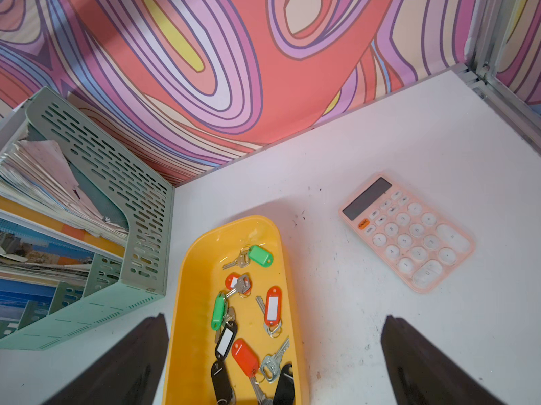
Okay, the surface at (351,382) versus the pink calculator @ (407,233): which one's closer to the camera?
The surface at (351,382).
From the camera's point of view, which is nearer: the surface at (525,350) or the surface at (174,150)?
The surface at (525,350).
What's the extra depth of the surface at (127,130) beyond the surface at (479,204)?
About 226 mm.
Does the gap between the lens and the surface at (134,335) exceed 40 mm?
Yes.
